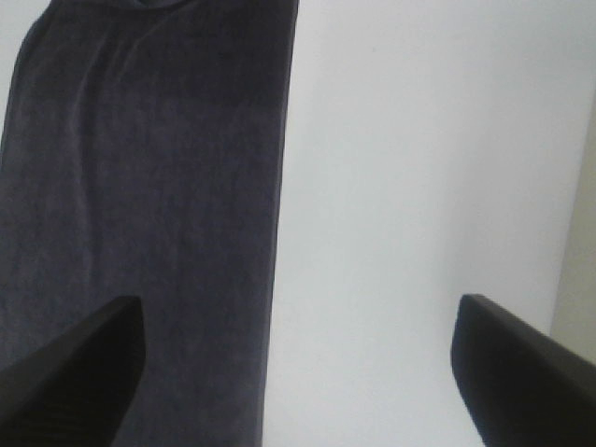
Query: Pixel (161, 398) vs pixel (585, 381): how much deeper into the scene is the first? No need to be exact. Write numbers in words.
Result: thirty-seven centimetres
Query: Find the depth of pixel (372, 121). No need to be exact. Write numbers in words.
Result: forty-four centimetres
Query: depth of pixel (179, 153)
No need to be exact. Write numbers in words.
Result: forty-seven centimetres
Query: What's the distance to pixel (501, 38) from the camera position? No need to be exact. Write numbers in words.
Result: forty-three centimetres
